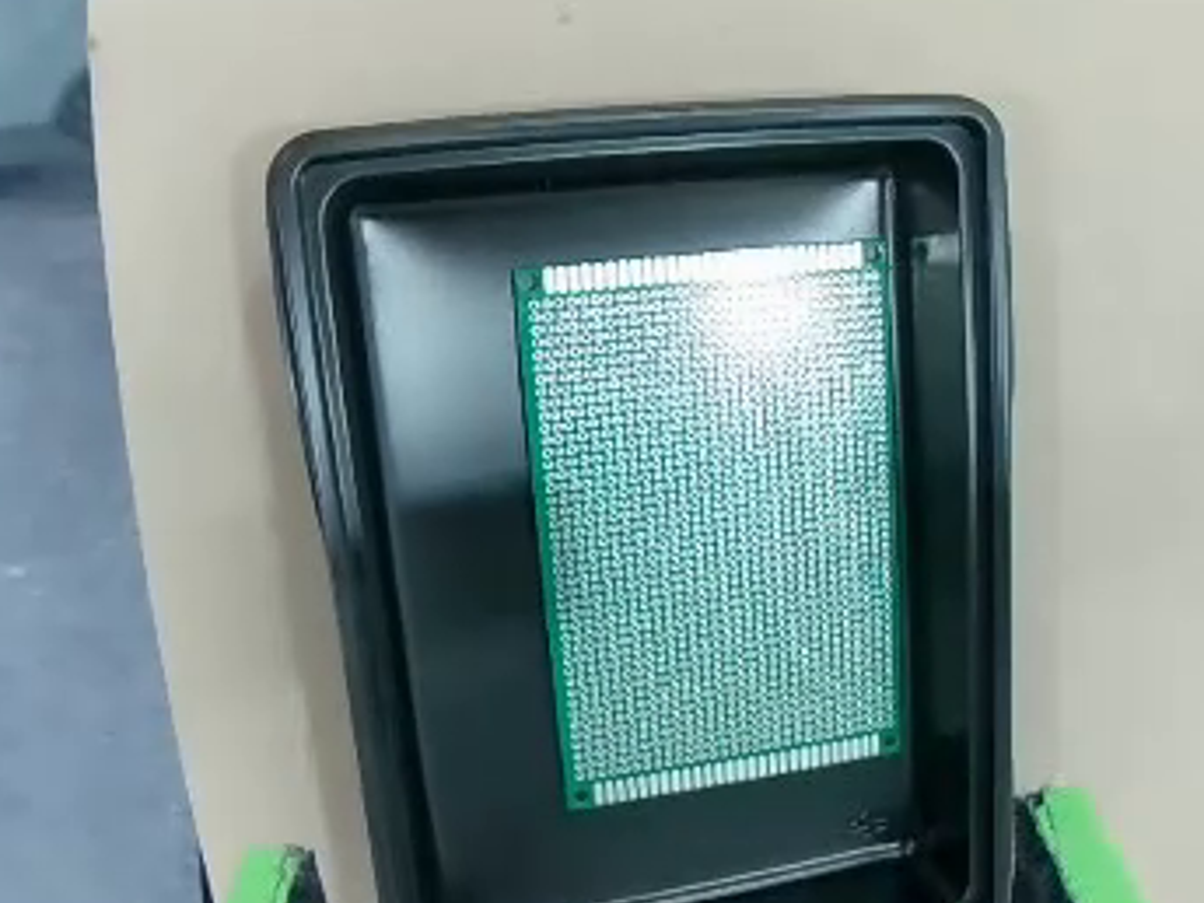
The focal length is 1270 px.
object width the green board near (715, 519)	7.9 cm
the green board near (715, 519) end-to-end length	11.8 cm
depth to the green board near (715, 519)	27.0 cm
